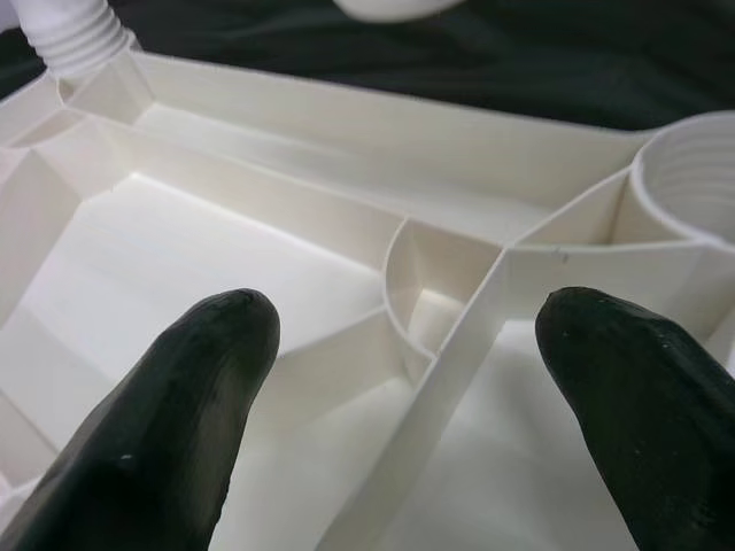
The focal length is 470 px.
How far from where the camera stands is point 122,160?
0.262 m

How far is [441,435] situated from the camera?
0.136 m

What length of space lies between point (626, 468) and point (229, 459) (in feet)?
0.207

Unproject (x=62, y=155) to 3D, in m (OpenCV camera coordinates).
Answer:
(-0.163, -0.062, 0.245)

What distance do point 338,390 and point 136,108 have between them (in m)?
0.262

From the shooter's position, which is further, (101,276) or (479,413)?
(101,276)

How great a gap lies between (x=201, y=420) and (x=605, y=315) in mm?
67

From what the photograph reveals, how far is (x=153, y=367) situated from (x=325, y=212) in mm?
122

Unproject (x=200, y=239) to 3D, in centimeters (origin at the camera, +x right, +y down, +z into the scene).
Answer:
(-8.1, -1.6, 21.9)

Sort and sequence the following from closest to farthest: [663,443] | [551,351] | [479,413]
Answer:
[663,443], [551,351], [479,413]

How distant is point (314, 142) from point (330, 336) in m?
0.146

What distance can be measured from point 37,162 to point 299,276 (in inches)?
6.28

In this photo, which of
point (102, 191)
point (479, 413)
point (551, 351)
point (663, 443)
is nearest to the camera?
point (663, 443)

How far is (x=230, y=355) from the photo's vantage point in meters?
0.075

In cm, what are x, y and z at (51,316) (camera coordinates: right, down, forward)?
(-14.9, 2.0, 21.5)

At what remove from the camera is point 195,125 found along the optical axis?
28.9 centimetres

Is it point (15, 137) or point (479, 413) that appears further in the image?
point (15, 137)

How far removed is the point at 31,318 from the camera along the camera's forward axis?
21.7 cm

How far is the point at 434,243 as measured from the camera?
151 millimetres

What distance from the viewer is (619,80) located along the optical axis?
230mm

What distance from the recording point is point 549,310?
97 millimetres

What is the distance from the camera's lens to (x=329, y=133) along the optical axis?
243 mm
